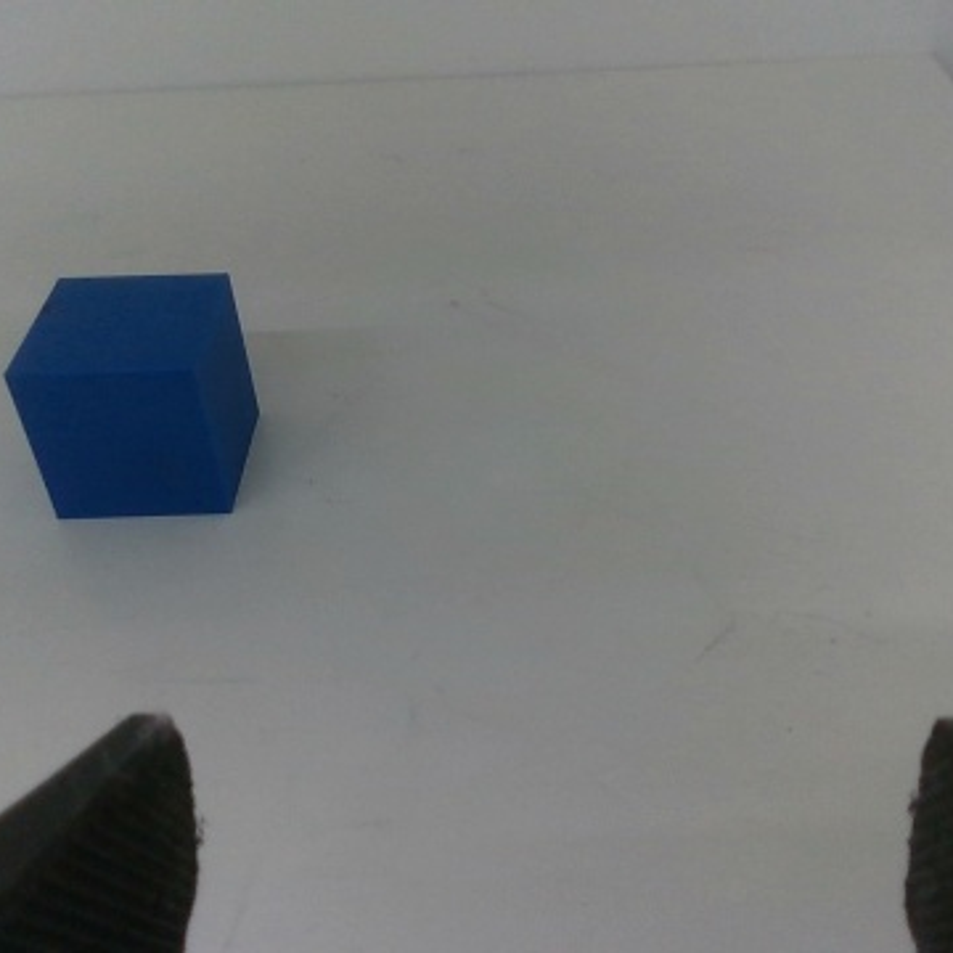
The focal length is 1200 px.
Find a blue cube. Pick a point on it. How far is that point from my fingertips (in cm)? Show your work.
Where the fingertips would meet: at (559, 793), depth ~ 11.9 cm
Blue cube: at (128, 395), depth ~ 32.1 cm
Forward = object depth - fingertip depth = 32.1 - 11.9 = 20.2 cm
Right of the fingertips ~ -10.4 cm
Down from the fingertips ~ -5.3 cm
Distance = sqrt(forward**2 + right**2 + down**2) = sqrt(20.2**2 + (-10.4)**2 + (-5.3)**2) = 23.3 cm
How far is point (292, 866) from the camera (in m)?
0.26
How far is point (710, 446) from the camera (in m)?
0.36
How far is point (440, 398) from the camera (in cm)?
39.1
